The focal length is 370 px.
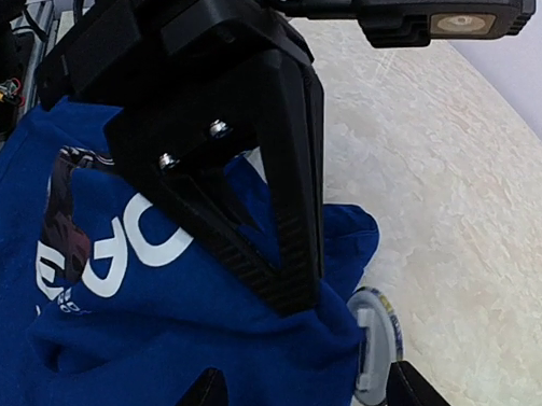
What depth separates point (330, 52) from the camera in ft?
1.598

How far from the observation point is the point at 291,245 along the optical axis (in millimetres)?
110

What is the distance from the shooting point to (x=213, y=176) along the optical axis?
133mm

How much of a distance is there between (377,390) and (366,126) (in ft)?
1.100

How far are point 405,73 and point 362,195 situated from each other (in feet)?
0.908

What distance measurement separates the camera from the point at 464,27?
91 millimetres

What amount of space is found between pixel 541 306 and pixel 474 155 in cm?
21.1

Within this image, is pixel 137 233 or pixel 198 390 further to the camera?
pixel 137 233

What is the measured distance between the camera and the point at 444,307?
28.3 cm

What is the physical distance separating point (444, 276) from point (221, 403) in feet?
0.889

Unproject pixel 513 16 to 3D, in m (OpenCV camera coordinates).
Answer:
(0.067, -0.052, 0.077)

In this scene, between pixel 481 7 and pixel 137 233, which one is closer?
pixel 481 7

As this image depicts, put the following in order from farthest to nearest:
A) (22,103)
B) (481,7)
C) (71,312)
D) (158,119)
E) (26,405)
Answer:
(22,103) > (26,405) > (71,312) > (158,119) > (481,7)

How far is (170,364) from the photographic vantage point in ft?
0.452

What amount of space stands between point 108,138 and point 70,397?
12.1cm

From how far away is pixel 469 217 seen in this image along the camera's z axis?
0.354 metres

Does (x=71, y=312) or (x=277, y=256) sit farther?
(x=71, y=312)

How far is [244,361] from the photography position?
132 millimetres

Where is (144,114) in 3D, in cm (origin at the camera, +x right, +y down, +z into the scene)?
(-3.9, -2.7, 10.6)

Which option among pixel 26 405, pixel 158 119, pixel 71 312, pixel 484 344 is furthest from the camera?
pixel 484 344

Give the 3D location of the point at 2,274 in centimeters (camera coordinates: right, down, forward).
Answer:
(-19.5, 5.2, 21.4)

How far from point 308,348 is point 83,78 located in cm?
11.0

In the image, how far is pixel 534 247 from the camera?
350 mm
